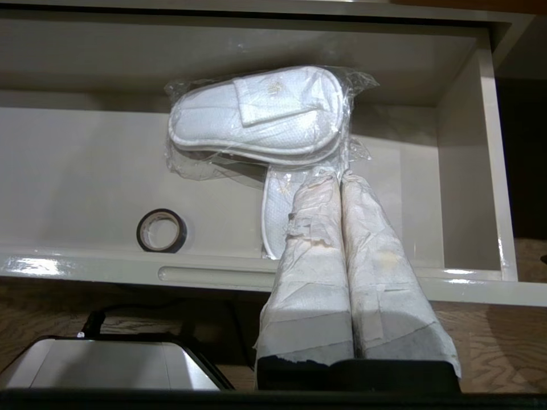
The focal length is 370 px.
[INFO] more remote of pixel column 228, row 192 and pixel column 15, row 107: pixel column 15, row 107
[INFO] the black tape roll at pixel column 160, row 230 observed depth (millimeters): 488
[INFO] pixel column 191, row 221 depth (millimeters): 489
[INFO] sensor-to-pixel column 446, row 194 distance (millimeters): 451
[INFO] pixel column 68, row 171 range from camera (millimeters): 528
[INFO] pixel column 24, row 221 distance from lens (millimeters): 513
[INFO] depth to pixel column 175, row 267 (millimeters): 345
